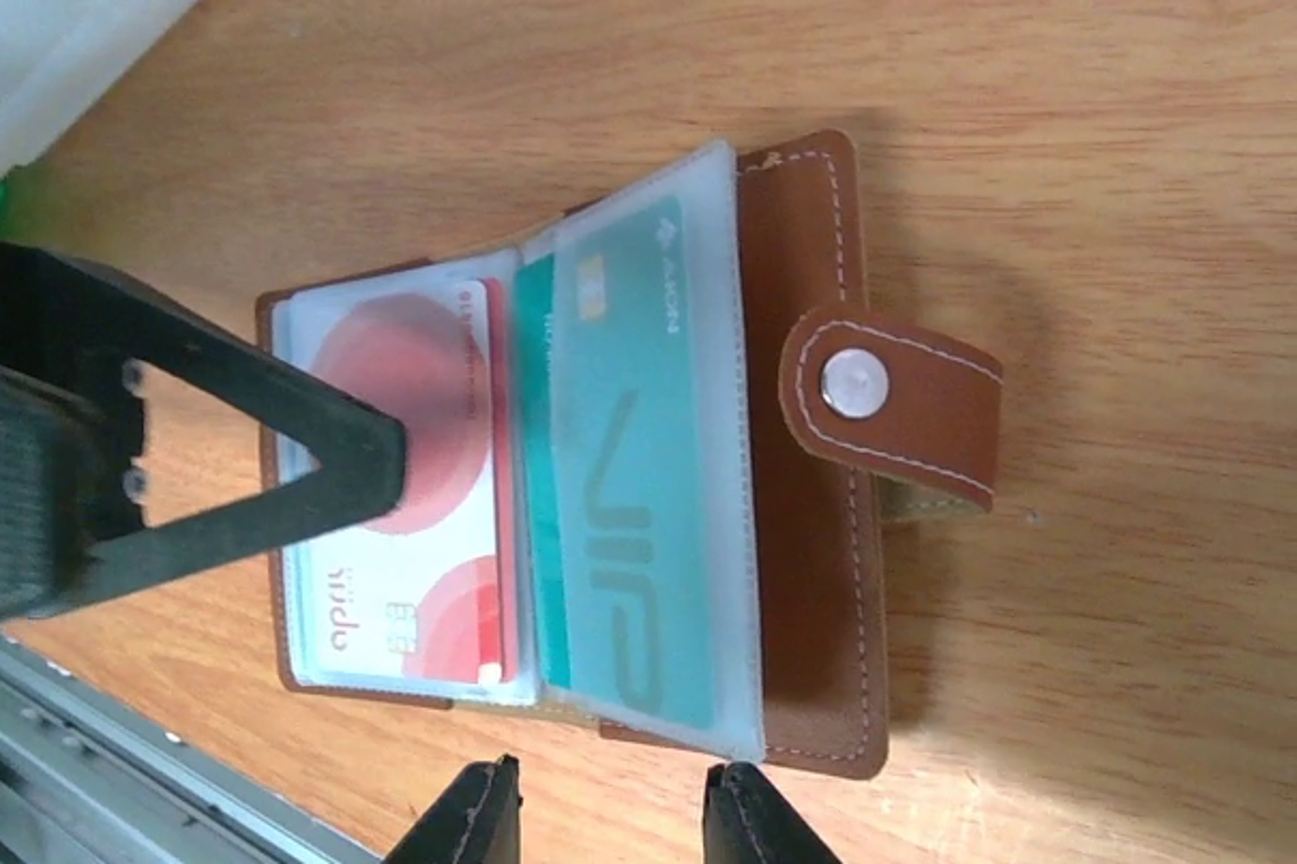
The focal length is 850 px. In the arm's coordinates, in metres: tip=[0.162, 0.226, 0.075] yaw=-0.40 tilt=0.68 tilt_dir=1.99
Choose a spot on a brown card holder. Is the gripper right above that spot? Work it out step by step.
Brown card holder: at (946, 440)
Going straight down, the gripper lands at: (741, 729)
Error right in the image ≈ 0.029 m
Error up in the image ≈ 0.043 m
Image right, in the arm's axes = (cos(yaw), sin(yaw)) = (cos(-0.40), sin(-0.40)) = (0.921, -0.389)
Image up, in the arm's axes = (-sin(yaw), cos(yaw)) = (0.389, 0.921)
Move = error right × image right + error up × image up = 0.029 × (0.921, -0.389) + 0.043 × (0.389, 0.921) = (0.043, 0.028) m
Goal = tip + move = (0.162, 0.226) + (0.043, 0.028) = (0.205, 0.254) m
Length of the move = √(0.043² + 0.028²) = 0.051 m
Lined up (within 0.02 m)? 0.051 ≥ 0.02, so no
